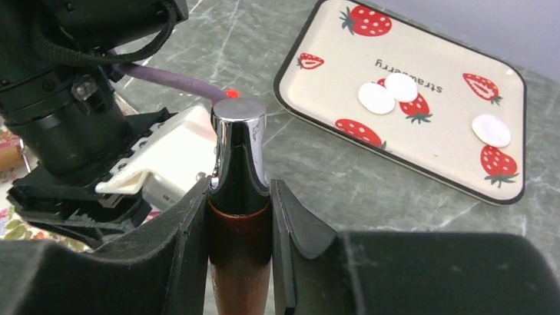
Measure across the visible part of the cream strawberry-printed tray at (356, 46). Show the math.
Physical size ≈ 35.8 cm
Opposite edges: (294, 44), (524, 144)
Size in the image = √((524 − 294)² + (144 − 44)²) = 251 px
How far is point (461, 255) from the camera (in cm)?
3.3
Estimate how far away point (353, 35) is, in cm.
53.5
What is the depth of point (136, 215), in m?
0.188
